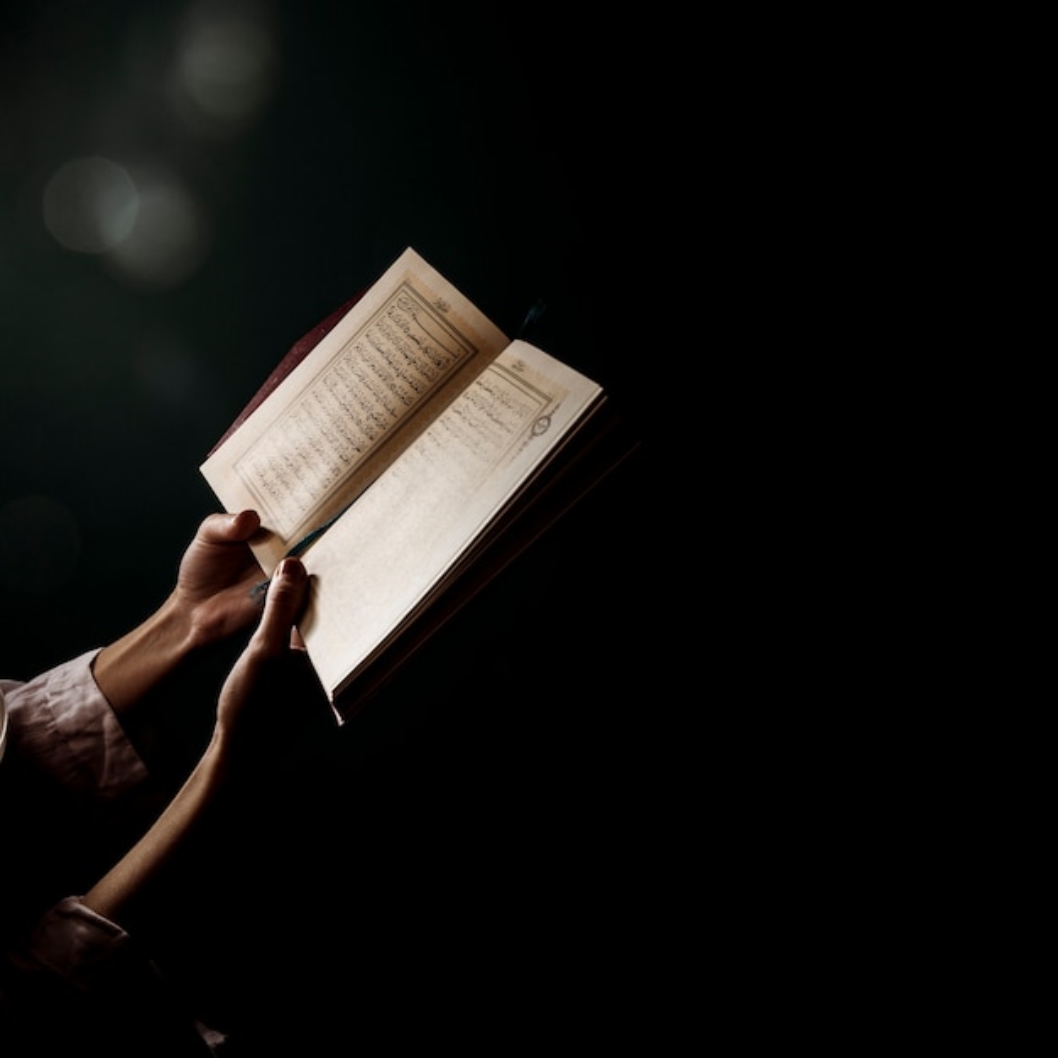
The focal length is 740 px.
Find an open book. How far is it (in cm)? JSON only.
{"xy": [408, 465], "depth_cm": 35.2}
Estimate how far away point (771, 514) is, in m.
0.49
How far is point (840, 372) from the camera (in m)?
0.45
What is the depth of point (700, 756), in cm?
52.3
